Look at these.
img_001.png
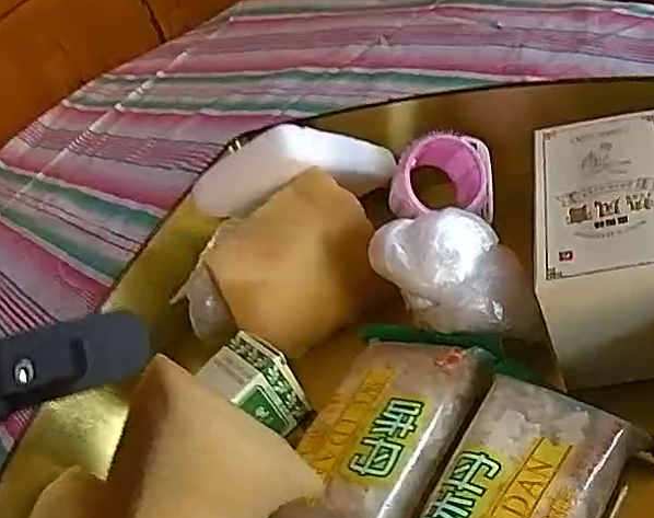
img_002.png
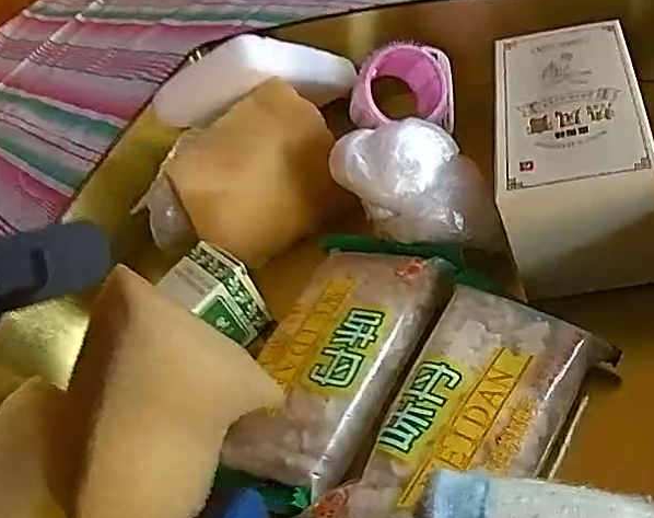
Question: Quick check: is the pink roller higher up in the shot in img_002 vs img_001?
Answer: Yes

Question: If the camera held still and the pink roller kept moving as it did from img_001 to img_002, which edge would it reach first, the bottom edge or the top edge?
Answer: The top edge

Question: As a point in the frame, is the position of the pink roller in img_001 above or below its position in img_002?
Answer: Below

